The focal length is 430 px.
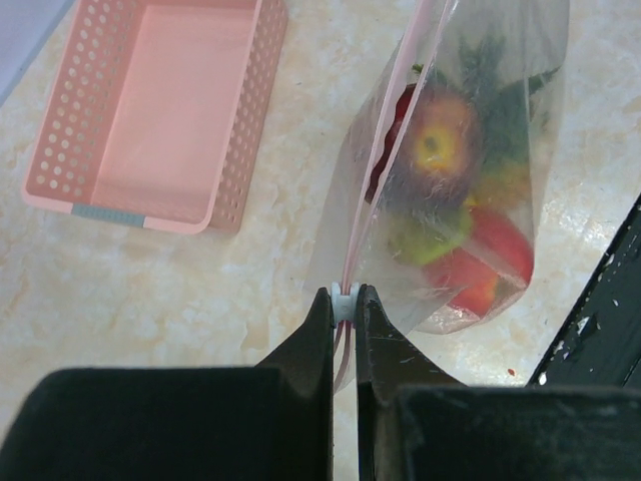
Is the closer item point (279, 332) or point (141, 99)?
point (279, 332)

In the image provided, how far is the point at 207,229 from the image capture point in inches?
19.04

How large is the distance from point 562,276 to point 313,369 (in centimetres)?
38.4

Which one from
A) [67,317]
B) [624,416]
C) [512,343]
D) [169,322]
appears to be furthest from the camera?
[67,317]

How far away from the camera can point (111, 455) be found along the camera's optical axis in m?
0.031

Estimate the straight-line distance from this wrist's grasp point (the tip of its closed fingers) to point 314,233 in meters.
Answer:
0.306

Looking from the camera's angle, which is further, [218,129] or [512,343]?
[218,129]

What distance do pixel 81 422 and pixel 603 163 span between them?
473 millimetres

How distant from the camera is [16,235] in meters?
0.544

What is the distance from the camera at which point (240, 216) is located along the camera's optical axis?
0.471 m

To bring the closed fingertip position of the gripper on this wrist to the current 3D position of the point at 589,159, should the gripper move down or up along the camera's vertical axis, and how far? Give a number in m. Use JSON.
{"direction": "up", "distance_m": 0.098}

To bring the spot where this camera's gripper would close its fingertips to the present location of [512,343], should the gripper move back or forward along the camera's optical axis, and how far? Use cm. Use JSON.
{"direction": "forward", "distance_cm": 24.2}

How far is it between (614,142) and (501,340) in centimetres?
22.0

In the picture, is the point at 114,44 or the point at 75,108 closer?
the point at 75,108

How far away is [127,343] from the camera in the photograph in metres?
0.484

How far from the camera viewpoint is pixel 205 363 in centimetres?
45.9

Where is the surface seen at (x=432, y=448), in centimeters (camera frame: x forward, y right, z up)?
(3.1, 0.8, -1.5)

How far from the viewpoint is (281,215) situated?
0.466m

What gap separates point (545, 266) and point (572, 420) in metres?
0.413

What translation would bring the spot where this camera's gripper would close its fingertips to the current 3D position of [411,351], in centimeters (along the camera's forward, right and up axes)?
(-5.8, 0.9, -0.4)

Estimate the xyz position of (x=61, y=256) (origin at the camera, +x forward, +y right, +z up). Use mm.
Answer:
(523, -302, -18)

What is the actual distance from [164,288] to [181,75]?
25.2 centimetres

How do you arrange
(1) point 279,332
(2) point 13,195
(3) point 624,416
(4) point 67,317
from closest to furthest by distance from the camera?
(3) point 624,416
(1) point 279,332
(4) point 67,317
(2) point 13,195

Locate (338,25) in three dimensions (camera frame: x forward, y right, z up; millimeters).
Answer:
(488, 20, 243)

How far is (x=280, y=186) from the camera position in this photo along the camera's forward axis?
47.2cm

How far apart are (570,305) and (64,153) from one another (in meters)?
0.537

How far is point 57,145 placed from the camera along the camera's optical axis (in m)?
0.471
